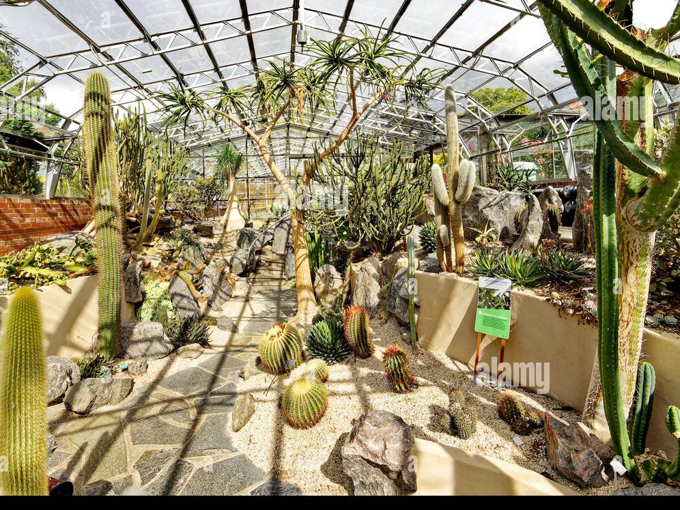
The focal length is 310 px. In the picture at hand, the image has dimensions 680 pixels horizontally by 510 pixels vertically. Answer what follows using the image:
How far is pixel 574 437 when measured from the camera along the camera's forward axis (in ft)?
8.17

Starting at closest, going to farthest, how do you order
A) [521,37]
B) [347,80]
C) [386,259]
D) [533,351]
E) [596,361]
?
[596,361] < [533,351] < [347,80] < [386,259] < [521,37]

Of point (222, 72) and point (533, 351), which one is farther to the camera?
point (222, 72)

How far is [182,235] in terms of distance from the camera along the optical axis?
6786 millimetres

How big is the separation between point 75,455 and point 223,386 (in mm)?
1410

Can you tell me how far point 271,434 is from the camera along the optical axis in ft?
9.78

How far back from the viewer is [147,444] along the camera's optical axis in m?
2.76

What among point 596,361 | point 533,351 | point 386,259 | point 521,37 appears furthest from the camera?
point 521,37

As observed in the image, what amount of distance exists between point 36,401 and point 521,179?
35.0 ft

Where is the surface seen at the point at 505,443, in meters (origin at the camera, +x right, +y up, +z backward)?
(1.29, -1.48, -2.77)

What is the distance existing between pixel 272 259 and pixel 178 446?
729 centimetres

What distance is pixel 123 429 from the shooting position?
293 centimetres

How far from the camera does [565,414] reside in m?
3.02

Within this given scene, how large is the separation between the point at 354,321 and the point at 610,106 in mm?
3122

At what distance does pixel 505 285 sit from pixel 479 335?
0.65 metres

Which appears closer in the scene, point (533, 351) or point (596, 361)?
point (596, 361)

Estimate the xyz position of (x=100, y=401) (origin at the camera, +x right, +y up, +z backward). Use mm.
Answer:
(-2568, -1530, -3196)

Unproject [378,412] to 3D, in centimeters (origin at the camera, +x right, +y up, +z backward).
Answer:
(28, -126, -271)

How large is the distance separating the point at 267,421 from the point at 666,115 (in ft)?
33.5

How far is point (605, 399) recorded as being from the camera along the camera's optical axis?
220 centimetres

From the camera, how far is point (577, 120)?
9663mm

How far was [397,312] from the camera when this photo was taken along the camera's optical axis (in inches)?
185

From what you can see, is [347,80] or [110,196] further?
[347,80]
